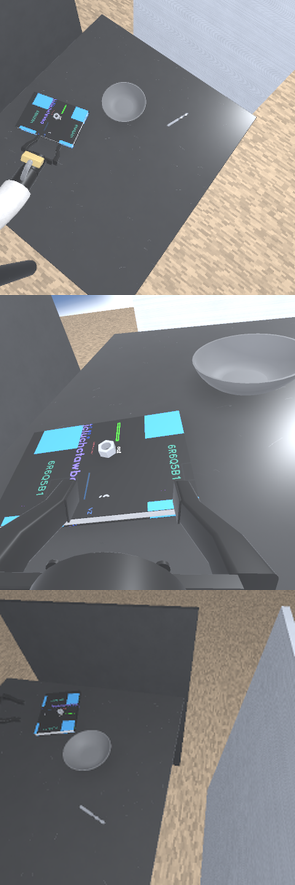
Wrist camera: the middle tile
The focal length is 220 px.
<question>I need to know: is the spot at [93, 422] nearer the camera than the book @ [102, 478] is? Answer in JSON.</question>
<answer>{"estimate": false}</answer>
<question>does the spot at [50, 400] sit closer to the lens than the nut @ [105, 446] does
Answer in JSON.</question>
<answer>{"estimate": false}</answer>
<question>What depth does the camera see the bowl @ [252, 362] at, in centimetres? Answer in JSON.</question>
<answer>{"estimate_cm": 38.1}</answer>
<question>Determine the additional camera distance of the spot at [173, 377] over the spot at [230, 417]. (Unit: centimetres) Answer in JSON.</question>
<answer>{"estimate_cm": 10.2}</answer>
<question>Tell me the distance from the viewpoint to the spot at [104, 389]. (Unit: centimetres) Answer in JSON.</question>
<answer>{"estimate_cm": 41.8}</answer>
<question>How far away does the spot at [281, 344] sit from the point where this was shot, in centimetres? Answer in JSON.</question>
<answer>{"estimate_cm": 35.5}</answer>
